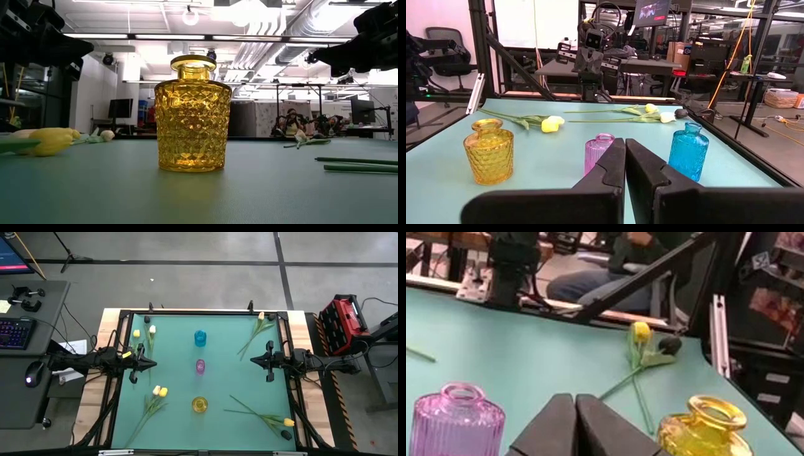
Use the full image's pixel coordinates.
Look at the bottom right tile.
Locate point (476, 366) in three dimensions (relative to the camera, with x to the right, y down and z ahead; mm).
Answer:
(-166, 29, 537)

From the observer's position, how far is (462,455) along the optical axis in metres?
0.309

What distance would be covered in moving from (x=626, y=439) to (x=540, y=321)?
2.246 feet

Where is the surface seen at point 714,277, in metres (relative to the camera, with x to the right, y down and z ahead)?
(0.192, -0.120, 0.814)

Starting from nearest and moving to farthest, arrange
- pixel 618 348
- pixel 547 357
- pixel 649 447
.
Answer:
pixel 649 447 → pixel 547 357 → pixel 618 348

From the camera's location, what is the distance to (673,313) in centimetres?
88.9

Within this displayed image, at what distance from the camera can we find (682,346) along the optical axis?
32.08 inches

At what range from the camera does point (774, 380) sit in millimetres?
882

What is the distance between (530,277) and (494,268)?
0.226 ft

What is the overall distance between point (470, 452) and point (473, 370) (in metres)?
0.230

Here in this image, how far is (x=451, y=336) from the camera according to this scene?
0.602 meters

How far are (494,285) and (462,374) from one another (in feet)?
0.893

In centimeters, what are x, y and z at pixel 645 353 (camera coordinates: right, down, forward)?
(6.2, 1.5, 71.9)

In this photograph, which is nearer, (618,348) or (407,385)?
(407,385)

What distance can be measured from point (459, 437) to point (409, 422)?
0.121m

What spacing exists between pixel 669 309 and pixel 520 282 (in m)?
0.328

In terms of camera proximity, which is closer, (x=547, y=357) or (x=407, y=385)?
(x=407, y=385)

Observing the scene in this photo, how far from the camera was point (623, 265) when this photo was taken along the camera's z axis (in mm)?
1988

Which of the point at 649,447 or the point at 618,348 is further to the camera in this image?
the point at 618,348

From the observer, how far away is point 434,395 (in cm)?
31.4

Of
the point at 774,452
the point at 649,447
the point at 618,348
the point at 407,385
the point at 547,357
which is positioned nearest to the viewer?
the point at 649,447

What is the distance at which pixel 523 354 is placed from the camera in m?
0.609

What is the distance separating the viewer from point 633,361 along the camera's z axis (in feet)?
2.252
